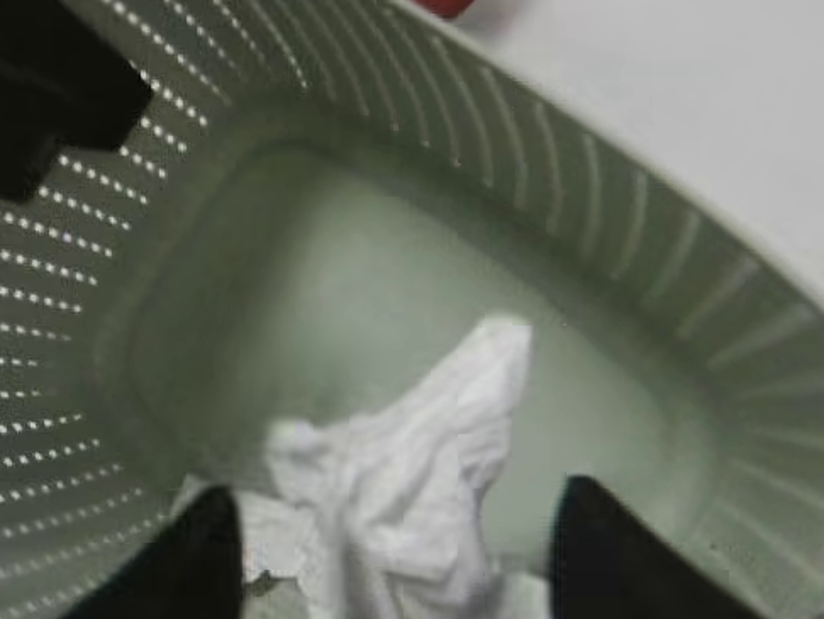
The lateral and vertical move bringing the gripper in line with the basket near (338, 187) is 19 mm to the left and 6 mm up.
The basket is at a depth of 324 mm.
